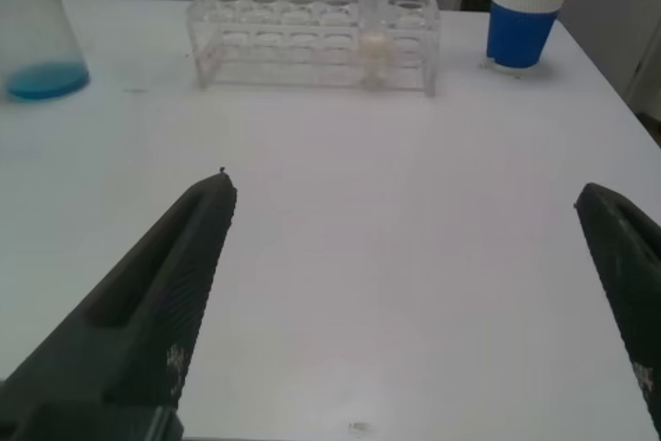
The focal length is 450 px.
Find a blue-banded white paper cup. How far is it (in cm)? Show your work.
Position in the image: (528, 4)
Edge pixels: (490, 17), (553, 22)
Apparent size = sqrt((553 - 490)^2 + (22 - 17)^2) = 63 px
Physical size ≈ 6.4 cm
Depth = focal length * physical size / apparent size = 450 * 6.4 / 63 = 45.7 cm
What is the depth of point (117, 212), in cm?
32.2
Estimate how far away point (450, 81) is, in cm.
47.8
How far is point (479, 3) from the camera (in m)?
1.22
